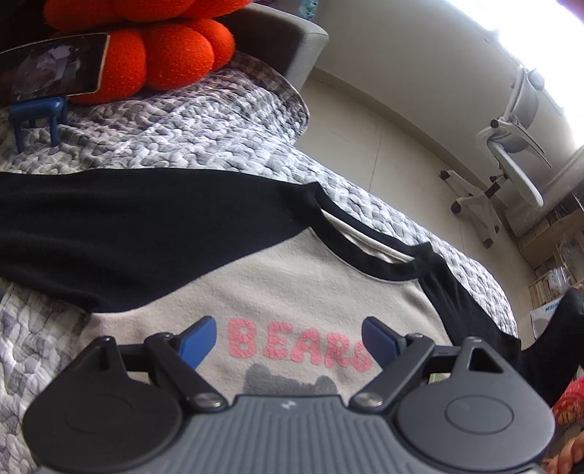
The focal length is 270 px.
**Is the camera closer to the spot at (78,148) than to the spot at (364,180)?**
Yep

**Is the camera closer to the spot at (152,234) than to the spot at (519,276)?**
Yep

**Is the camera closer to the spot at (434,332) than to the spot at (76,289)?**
Nope

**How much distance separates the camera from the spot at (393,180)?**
127.6 centimetres

